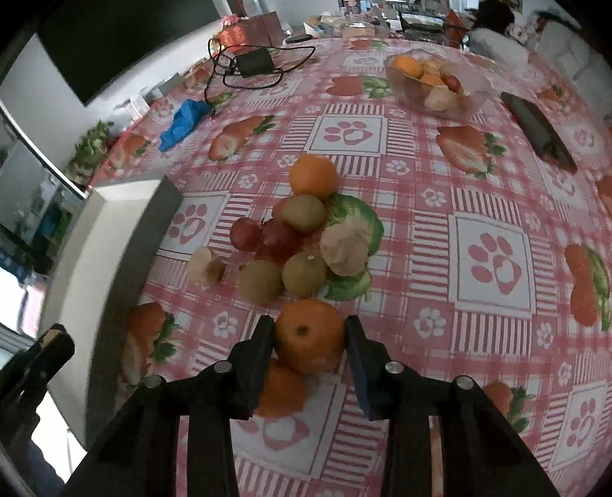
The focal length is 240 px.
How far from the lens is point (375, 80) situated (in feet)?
0.858

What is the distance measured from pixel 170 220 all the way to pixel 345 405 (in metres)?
0.215

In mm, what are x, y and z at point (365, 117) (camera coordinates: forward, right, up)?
(220, 62, 140)

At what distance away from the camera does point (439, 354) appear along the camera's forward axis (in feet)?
0.360

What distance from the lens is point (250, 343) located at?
9.2cm

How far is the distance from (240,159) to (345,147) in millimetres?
105

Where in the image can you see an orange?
(309, 334)

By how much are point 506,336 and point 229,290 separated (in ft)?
0.619

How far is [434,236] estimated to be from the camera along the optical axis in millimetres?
143

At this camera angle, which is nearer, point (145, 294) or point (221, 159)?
point (145, 294)

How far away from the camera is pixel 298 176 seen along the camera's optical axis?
0.158 meters

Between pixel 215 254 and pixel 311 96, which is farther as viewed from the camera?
pixel 311 96

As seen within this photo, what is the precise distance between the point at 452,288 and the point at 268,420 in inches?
5.42

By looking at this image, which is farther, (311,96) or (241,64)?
(241,64)

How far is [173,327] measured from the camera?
15.4cm

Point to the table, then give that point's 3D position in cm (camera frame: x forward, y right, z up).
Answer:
(488,212), at (14.1, 13.9, 2.9)

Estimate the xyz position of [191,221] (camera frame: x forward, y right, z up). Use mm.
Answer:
(202, -106, 26)

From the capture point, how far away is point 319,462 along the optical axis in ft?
0.309

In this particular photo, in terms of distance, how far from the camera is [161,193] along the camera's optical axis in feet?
0.615
